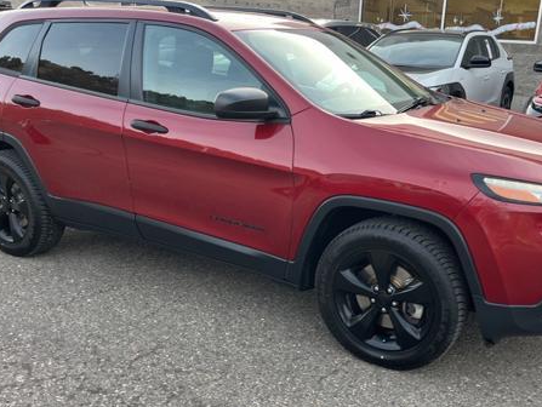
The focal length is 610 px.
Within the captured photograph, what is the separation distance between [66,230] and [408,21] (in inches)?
494

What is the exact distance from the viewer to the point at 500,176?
8.46 ft

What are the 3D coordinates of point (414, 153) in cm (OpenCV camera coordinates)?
(65, -23, 274)

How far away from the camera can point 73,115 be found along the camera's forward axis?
12.4ft

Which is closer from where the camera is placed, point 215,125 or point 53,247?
point 215,125

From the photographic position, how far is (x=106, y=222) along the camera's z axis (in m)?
3.87

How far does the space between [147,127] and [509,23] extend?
1272 cm

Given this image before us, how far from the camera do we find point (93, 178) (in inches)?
150

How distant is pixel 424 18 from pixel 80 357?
1410 centimetres

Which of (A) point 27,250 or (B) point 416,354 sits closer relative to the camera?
(B) point 416,354

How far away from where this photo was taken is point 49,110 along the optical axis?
12.8ft

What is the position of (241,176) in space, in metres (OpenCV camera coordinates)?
(-0.15, -0.14, 3.17)

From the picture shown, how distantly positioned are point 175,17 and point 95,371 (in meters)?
1.96

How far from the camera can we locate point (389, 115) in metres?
3.19

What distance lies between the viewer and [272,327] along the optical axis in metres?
3.41

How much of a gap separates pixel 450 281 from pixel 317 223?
70 cm

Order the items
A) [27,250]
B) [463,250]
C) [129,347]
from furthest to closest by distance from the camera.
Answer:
[27,250], [129,347], [463,250]

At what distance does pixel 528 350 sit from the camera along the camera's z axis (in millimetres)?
3141

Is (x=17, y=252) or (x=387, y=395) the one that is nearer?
(x=387, y=395)

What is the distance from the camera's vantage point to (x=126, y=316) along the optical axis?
3.54 m

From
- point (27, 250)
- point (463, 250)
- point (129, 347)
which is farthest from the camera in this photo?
point (27, 250)

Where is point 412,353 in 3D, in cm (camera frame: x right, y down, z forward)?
(68, 71, 285)

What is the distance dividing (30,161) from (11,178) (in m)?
0.26
